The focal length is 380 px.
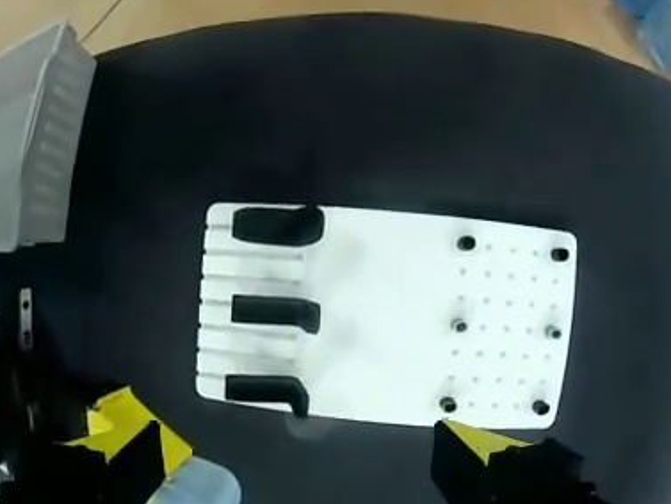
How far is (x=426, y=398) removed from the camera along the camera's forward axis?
26.0 cm

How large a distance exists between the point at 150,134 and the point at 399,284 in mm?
256

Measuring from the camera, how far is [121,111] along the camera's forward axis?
31.3cm

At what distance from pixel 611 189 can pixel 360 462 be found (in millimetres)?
318

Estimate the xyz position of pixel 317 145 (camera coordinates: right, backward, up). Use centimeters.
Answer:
(-1.3, -29.1, 8.5)

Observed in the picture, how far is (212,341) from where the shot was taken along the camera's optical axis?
0.912ft

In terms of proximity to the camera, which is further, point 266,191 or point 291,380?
point 266,191

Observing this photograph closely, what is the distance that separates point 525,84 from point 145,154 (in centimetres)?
34.4

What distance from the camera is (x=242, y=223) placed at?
257 millimetres

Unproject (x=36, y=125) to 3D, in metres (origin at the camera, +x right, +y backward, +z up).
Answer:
(-0.260, -0.243, 0.123)

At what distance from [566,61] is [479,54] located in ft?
0.304

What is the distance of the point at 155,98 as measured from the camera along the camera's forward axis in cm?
31.0

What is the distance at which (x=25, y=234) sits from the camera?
0.248 meters

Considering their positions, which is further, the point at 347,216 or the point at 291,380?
the point at 347,216

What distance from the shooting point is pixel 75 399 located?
0.115 m

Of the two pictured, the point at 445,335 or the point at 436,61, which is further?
the point at 436,61

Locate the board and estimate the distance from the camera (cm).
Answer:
(388, 262), 27.1 cm

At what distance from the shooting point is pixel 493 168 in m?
0.276
